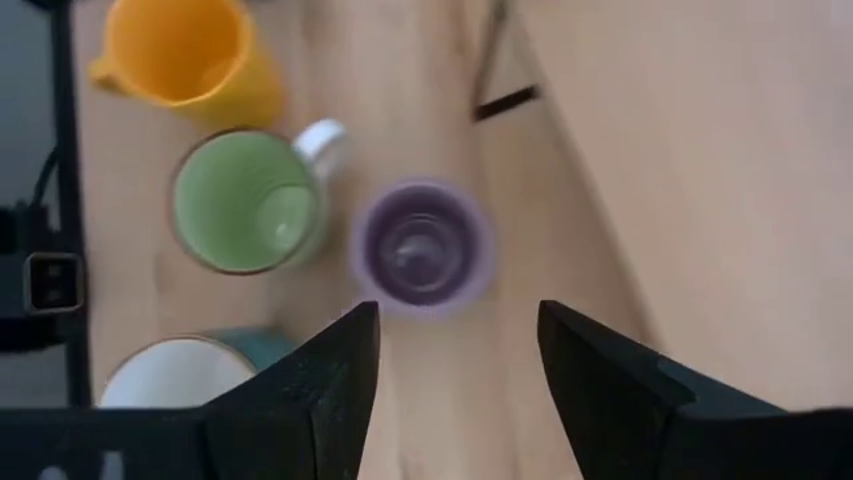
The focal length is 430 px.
Measured horizontally, which is nearer the right border of the photo: the purple mug at (423, 250) or the green mug at (249, 200)?
(1) the purple mug (2) the green mug
(1)
If someone named the wrong side of the green mug at (249, 200) for the purple mug at (423, 250) from the camera's view, which side would the error say: left or right?
(1) right (2) left
(2)
